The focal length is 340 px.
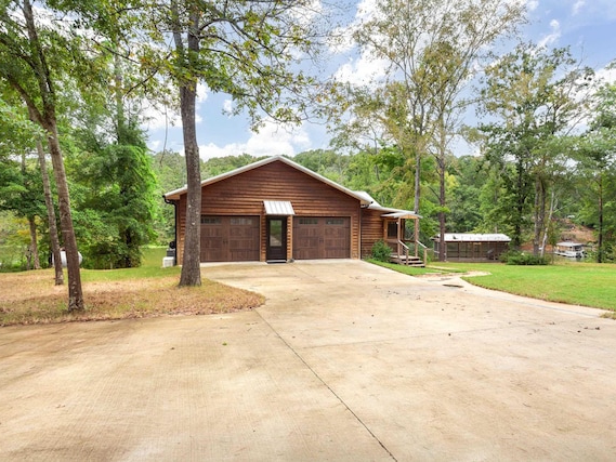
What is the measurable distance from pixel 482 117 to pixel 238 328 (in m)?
22.4

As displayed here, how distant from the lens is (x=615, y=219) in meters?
26.2

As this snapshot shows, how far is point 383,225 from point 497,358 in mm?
13416

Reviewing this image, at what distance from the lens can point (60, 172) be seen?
6.05m

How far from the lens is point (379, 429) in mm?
2339

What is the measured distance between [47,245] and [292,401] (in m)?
18.8

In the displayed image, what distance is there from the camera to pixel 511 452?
80.3 inches

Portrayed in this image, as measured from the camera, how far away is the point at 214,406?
268 centimetres

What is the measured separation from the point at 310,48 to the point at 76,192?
13066 millimetres

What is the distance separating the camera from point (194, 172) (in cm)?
888

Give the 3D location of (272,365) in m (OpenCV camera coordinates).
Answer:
(-0.37, 1.42, 3.57)

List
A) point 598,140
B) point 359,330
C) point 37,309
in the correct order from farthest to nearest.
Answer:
point 598,140 > point 37,309 > point 359,330

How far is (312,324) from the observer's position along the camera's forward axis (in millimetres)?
5313

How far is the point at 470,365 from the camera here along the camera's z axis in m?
3.50

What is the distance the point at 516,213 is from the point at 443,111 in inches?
431

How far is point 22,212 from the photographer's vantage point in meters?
13.5

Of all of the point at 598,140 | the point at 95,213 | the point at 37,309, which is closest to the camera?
the point at 37,309

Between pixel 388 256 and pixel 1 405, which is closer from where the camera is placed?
pixel 1 405

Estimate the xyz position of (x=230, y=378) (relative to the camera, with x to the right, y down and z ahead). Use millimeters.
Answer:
(-740, 1405, 3226)

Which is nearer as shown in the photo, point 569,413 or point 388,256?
point 569,413

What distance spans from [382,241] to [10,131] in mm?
14062

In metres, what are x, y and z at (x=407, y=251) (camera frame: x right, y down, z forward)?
(4.50, 0.93, 14.95)

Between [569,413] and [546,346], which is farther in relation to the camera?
[546,346]
